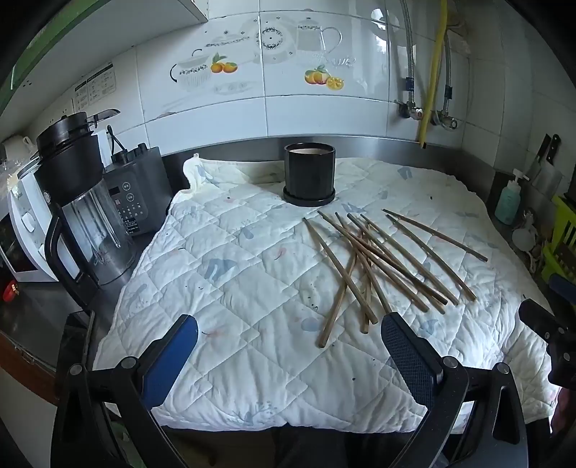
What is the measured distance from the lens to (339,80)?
42.6 centimetres

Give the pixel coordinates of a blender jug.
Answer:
(81, 216)

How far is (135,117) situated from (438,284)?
762mm

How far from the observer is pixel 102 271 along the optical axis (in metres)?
0.293

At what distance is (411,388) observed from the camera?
67 mm

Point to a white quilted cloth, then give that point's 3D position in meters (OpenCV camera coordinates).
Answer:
(230,274), at (-0.080, 0.033, 0.300)

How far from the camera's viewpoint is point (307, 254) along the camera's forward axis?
328 mm

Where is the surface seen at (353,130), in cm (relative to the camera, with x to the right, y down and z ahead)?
(17.6, -32.1, 51.7)

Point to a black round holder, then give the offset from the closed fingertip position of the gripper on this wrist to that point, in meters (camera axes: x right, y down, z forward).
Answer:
(310, 175), offset (0.042, -0.178, 0.276)

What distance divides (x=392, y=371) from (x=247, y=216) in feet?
1.161

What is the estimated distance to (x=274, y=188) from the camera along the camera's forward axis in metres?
0.512

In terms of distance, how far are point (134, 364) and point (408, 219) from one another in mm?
450

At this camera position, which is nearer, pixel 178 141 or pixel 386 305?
pixel 386 305

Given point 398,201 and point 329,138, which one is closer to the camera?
point 398,201

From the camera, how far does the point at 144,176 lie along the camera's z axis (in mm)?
353

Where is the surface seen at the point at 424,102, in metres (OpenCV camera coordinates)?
(0.400, -0.434, 0.449)

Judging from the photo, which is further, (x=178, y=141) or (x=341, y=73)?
(x=178, y=141)

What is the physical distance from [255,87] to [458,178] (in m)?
0.702

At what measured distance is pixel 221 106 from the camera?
445 millimetres

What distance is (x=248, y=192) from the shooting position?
49.8 centimetres
